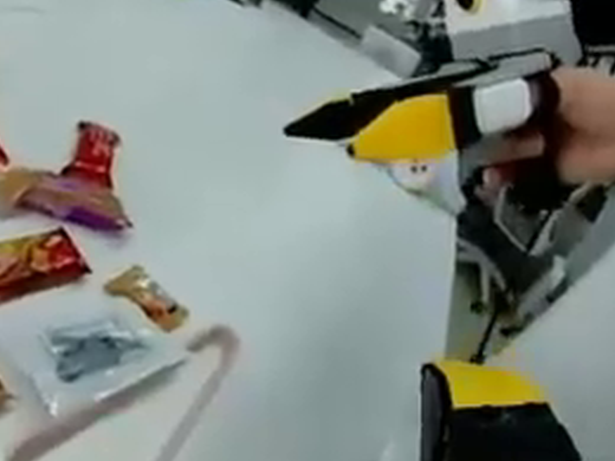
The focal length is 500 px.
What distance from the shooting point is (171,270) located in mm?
292

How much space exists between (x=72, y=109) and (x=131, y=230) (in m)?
0.147

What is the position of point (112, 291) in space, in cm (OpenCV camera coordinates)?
(-10.0, 3.4, 24.8)

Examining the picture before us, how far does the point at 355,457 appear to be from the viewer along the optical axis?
261 millimetres

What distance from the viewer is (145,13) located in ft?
2.409

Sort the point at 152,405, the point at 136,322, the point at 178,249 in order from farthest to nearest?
the point at 178,249, the point at 136,322, the point at 152,405

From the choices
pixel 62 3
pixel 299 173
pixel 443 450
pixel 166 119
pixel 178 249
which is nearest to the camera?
pixel 443 450

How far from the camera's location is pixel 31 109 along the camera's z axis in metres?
0.334

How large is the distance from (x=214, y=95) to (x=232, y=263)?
1.001 ft

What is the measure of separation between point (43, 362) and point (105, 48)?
17.69 inches

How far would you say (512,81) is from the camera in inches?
8.99

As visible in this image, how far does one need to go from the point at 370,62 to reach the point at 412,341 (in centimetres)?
149.1

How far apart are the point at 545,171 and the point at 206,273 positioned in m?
0.226

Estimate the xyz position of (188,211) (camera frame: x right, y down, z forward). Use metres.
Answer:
(-0.085, -0.013, 0.353)

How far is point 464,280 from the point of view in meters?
2.685

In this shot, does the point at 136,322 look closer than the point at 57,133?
Yes

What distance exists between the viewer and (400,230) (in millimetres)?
557

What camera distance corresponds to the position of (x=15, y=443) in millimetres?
158

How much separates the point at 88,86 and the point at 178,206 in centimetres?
17.3

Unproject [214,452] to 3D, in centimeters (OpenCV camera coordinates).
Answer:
(-3.5, 10.3, 21.3)

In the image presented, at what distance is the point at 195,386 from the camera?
236 mm

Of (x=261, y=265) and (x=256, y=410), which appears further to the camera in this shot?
(x=261, y=265)
